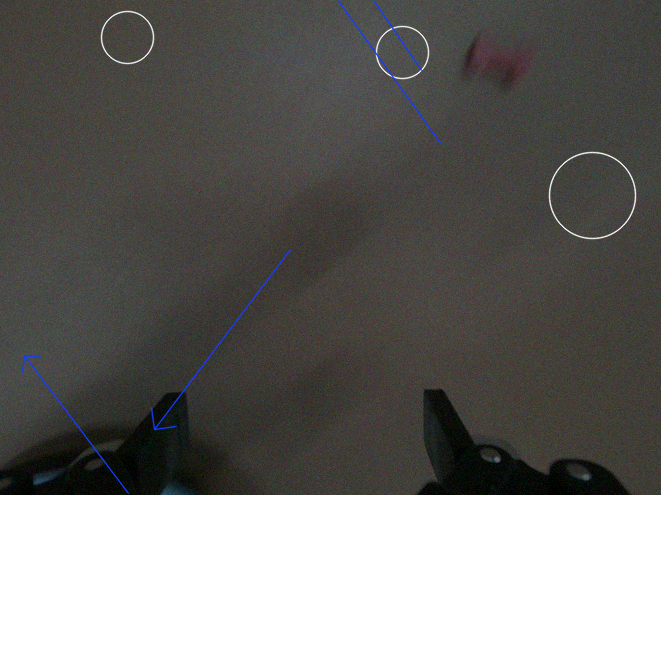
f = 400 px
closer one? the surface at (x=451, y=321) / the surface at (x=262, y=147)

Of the surface at (x=262, y=147) and the surface at (x=451, y=321), the one nearer the lens is the surface at (x=262, y=147).

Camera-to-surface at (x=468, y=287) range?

The distance from the camera to the surface at (x=468, y=287) comes out to 0.239 metres.

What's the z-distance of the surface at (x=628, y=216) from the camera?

The camera is separated from the surface at (x=628, y=216) by 0.240 metres.

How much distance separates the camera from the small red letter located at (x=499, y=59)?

The small red letter located at (x=499, y=59) lies at roughly 0.211 metres from the camera.

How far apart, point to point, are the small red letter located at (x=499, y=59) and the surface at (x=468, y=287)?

Measured point to point, the small red letter located at (x=499, y=59) and the surface at (x=468, y=287) are 0.127 metres apart.

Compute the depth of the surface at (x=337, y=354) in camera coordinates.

Along the camera's viewing axis, the surface at (x=337, y=354) is 0.238 metres out.

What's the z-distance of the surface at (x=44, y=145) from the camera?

The camera is separated from the surface at (x=44, y=145) by 0.197 metres.

